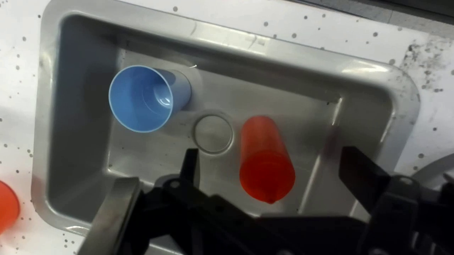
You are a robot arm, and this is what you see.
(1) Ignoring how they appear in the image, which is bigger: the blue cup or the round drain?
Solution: blue cup
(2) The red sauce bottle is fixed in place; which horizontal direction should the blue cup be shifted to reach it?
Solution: right
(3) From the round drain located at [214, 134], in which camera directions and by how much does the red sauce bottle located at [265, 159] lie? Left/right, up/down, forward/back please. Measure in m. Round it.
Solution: right by 0.03, down by 0.01, back by 0.10
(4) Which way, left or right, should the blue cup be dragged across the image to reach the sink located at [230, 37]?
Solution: right
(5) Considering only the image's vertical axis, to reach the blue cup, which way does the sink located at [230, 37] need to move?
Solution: down
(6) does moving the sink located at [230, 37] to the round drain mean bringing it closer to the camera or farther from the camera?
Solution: farther
